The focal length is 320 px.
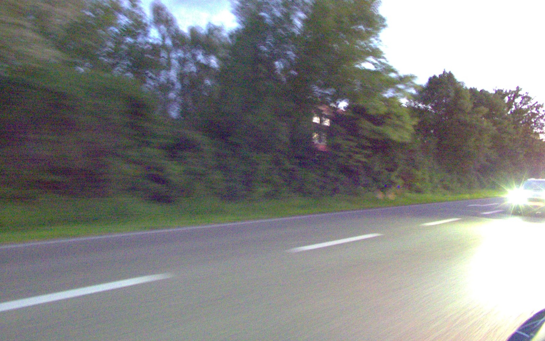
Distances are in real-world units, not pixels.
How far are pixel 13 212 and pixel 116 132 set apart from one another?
4027mm

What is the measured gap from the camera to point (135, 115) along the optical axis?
40.1 ft

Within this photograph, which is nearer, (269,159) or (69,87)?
(69,87)

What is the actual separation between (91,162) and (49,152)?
164cm

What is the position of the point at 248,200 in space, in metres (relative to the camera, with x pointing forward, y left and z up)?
(15.84, 1.18, -1.43)

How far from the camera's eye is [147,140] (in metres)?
12.7

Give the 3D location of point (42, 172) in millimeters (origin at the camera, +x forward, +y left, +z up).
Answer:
(10221, 7448, -48)

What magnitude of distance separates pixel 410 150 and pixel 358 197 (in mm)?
13533

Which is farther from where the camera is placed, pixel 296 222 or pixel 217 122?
pixel 217 122

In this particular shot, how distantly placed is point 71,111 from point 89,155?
80.7 inches

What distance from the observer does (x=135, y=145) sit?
12.9 metres

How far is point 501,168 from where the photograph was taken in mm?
43540

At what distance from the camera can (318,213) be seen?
42.1 ft

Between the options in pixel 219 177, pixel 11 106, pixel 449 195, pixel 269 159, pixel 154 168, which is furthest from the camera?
pixel 449 195

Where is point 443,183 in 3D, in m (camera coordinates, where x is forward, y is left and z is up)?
(32.39, -17.34, -1.28)

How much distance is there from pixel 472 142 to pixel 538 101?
2979cm

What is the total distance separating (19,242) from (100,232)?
1564 mm

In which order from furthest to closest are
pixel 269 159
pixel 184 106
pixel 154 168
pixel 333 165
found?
pixel 184 106 → pixel 333 165 → pixel 269 159 → pixel 154 168

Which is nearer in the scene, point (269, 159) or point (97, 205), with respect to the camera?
point (97, 205)

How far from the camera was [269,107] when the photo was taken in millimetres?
16796

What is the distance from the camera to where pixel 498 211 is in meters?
15.0

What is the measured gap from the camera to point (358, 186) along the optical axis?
22132 millimetres

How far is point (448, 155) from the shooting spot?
113 ft
